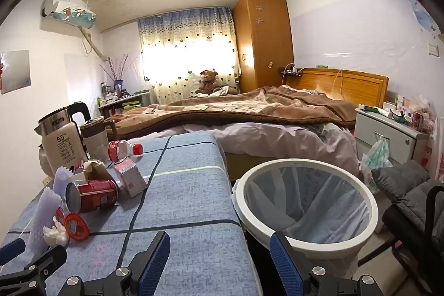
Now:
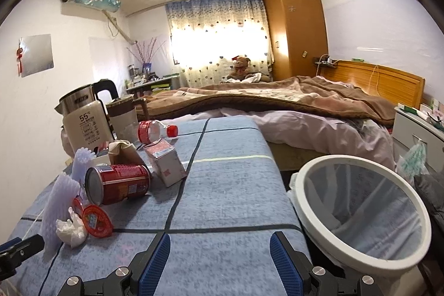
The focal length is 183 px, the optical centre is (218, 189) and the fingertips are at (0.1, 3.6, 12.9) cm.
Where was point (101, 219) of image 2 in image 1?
[80, 224]
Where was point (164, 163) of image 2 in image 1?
[128, 177]
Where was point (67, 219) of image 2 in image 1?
[52, 226]
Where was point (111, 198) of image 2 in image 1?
[86, 207]
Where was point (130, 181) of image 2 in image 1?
[101, 193]
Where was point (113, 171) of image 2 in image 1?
[88, 185]
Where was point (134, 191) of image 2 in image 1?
[105, 202]
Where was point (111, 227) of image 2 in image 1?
[87, 231]
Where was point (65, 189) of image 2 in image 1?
[49, 202]
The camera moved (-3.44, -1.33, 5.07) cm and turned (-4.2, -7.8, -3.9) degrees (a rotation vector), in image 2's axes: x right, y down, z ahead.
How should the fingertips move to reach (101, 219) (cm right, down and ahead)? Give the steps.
Match in image 1: (80, 224)
Lens distortion: too large to triangulate
Depth by eye ~ 18.2 cm
Right of the camera ~ -13.8 cm
Down from the camera ~ 3.5 cm
Offset = (right, down, depth) - fingertips = (-13.8, 3.5, 18.2) - (0.1, 3.6, 12.9) = (-13.9, -0.1, 5.3) cm
Would closing now pinch that exact spot? no
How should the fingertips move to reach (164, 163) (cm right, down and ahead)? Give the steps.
Match in image 1: (128, 177)
Lens distortion: small
With the camera's turn undone = (128, 177) rotated by (4.2, 7.8, 3.9) degrees = (158, 159)
Shift in x = 158 - 164 = -6 px, too small to triangulate
Depth by eye ~ 24.1 cm
Right of the camera ~ -7.4 cm
Down from the camera ~ -3.6 cm
Offset = (right, down, depth) - fingertips = (-7.4, -3.6, 24.1) - (0.1, 3.6, 12.9) = (-7.5, -7.2, 11.2) cm
Would closing now pinch that exact spot? no
